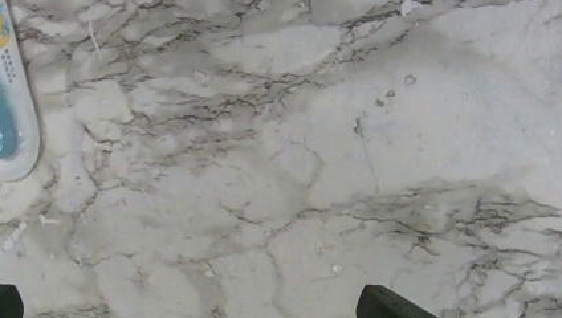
| distance from camera to the spot at [546, 3] | 30cm |
| true distance the spot at [175, 228] to the spot at [161, 182] | 3cm |
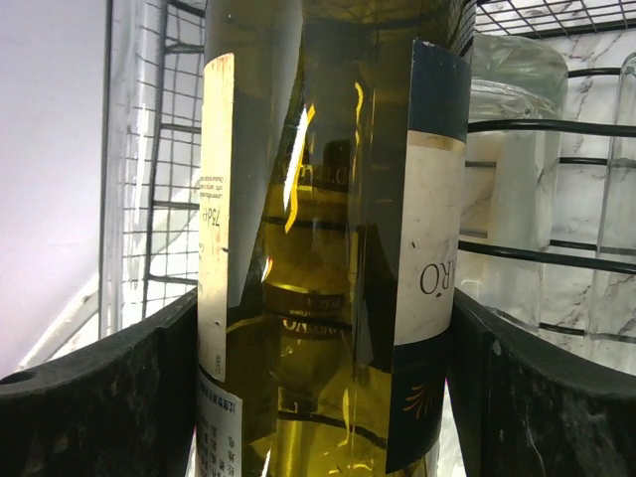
| distance from camera to the spot at [127, 161] | 22cm |
| true distance the spot at [127, 161] to the spot at [5, 179] | 18cm |
